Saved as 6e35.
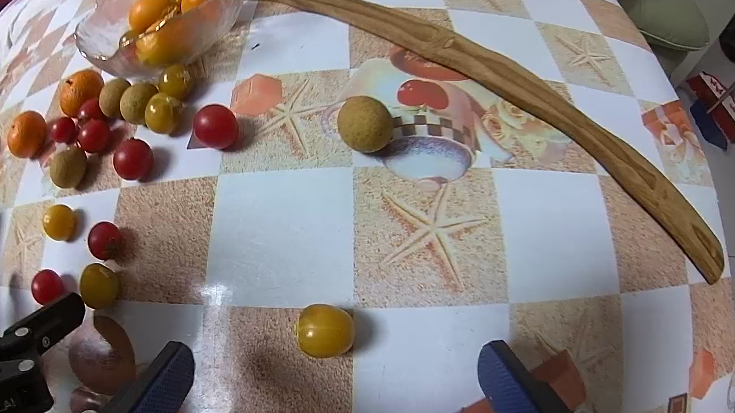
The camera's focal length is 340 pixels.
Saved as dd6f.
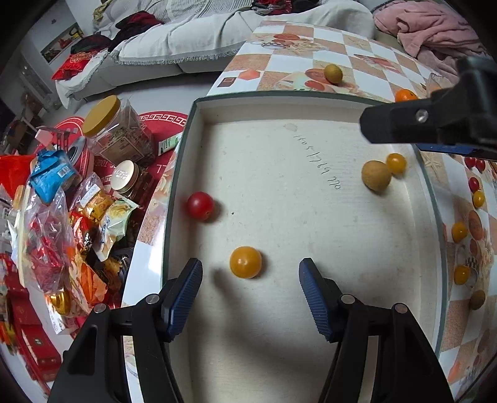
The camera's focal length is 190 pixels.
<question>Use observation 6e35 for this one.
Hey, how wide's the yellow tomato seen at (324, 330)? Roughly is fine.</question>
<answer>It measures about 2 centimeters.</answer>
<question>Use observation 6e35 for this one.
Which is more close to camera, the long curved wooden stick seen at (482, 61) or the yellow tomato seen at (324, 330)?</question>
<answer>The yellow tomato is nearer the lens.</answer>
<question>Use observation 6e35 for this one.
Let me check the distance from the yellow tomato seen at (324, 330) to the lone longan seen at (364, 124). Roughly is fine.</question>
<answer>I'd say 9 centimeters.</answer>
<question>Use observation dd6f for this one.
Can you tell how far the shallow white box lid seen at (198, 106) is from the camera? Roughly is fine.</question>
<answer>The depth is 16 centimeters.</answer>
